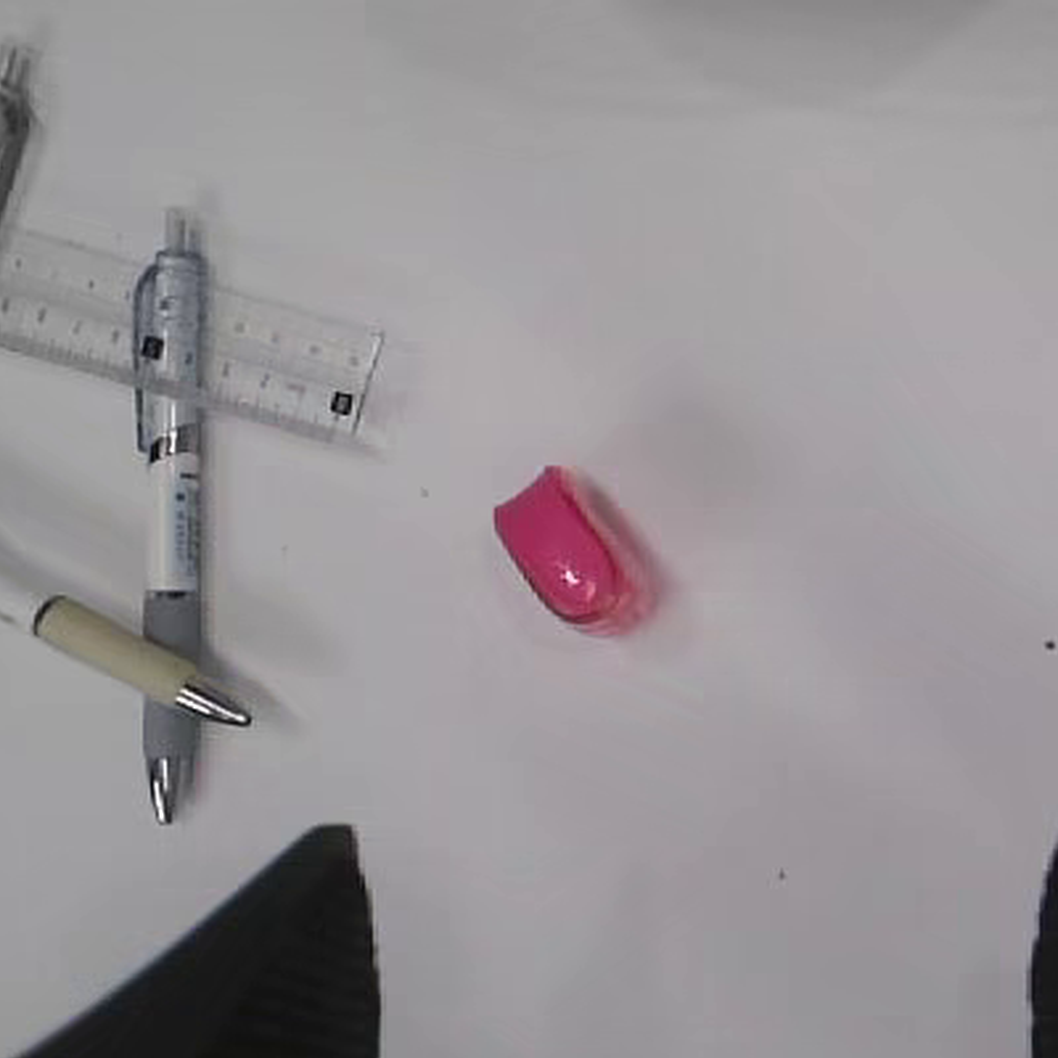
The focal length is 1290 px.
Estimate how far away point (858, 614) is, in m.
0.302
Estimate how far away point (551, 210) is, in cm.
31.6
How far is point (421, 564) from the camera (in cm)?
31.6
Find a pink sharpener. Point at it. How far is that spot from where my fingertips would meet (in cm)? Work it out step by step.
Where the fingertips would meet: pixel (696, 857), depth ≈ 12.1 cm
Pink sharpener: pixel (564, 535), depth ≈ 27.6 cm
Ahead = object depth - fingertip depth = 27.6 - 12.1 = 15.5 cm
Right of the fingertips ≈ -2.9 cm
Down from the fingertips ≈ -3.6 cm
Distance = √(ahead² + right² + down²) = √(15.5² + (-2.9)² + (-3.6)²) = 16.2 cm
